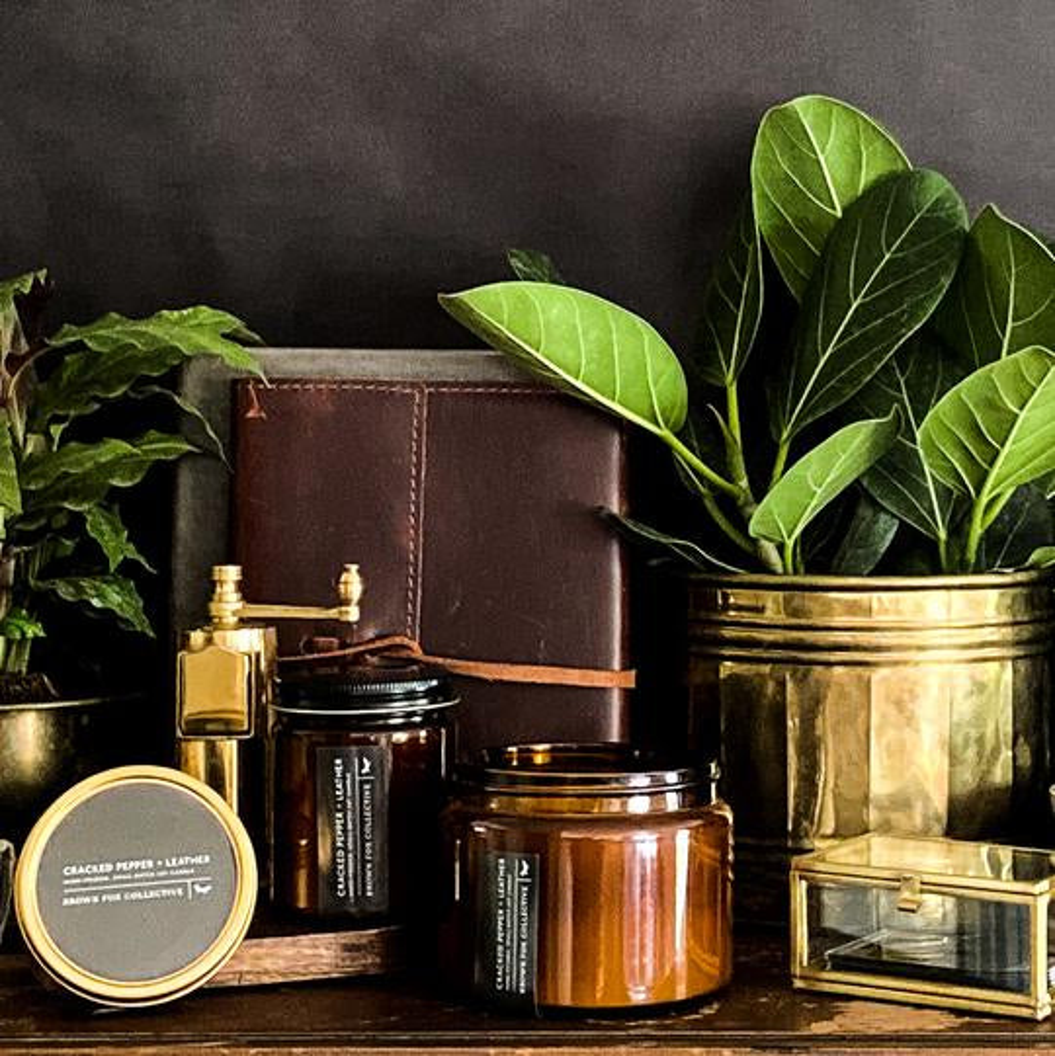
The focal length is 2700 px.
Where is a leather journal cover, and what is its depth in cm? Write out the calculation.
Position in the image: (446, 528)
Endpoints: (235, 387), (626, 649)
Apparent span = √((626 - 235)² + (649 - 387)²) = 471 px
True span ≈ 18.9 cm
Distance from the camera = focal length · true span / apparent span = 2700 · 18.9 / 471 = 108.3 cm
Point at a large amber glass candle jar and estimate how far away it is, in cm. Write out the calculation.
Position in the image: (587, 879)
Endpoints: (446, 844), (729, 914)
Apparent span = √((729 - 446)² + (914 - 844)²) = 292 px
True span ≈ 10.2 cm
Distance from the camera = focal length · true span / apparent span = 2700 · 10.2 / 292 = 94.3 cm
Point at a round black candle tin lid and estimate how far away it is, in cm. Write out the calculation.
Position in the image: (135, 887)
Endpoints: (42, 967), (227, 807)
Apparent span = √((227 - 42)² + (967 - 807)²) = 245 px
True span ≈ 8.6 cm
Distance from the camera = focal length · true span / apparent span = 2700 · 8.6 / 245 = 94.8 cm
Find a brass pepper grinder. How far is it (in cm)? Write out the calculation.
Position in the image: (239, 688)
Endpoints: (208, 783), (264, 606)
Apparent span = √((264 - 208)² + (783 - 606)²) = 186 px
True span ≈ 7.0 cm
Distance from the camera = focal length · true span / apparent span = 2700 · 7.0 / 186 = 101.6 cm
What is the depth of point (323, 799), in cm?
98.2
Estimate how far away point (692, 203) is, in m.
1.183
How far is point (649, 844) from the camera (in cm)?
93.9
